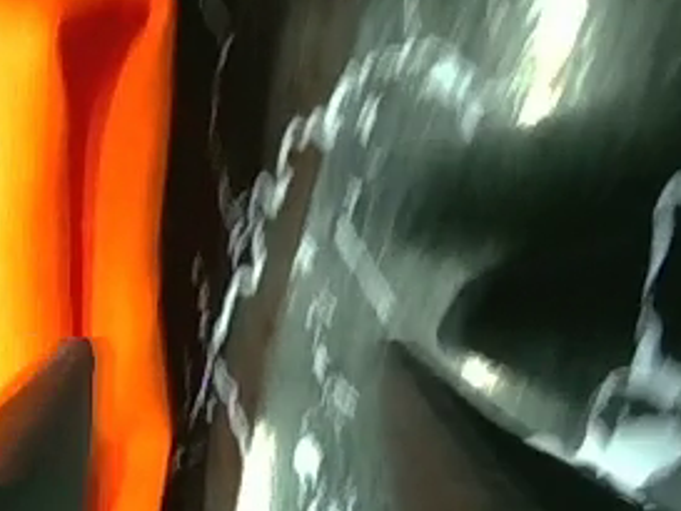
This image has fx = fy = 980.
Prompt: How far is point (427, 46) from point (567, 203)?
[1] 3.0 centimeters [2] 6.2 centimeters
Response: [1]

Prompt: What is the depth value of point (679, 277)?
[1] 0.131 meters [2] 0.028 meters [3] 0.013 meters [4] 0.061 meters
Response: [1]

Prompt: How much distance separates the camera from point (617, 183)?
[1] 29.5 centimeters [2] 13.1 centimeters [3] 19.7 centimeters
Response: [2]

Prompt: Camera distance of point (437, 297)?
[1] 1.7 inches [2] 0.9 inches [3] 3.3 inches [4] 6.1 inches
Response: [4]

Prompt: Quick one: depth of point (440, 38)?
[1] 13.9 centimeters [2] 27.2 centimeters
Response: [1]

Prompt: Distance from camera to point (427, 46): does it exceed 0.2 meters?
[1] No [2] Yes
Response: [1]

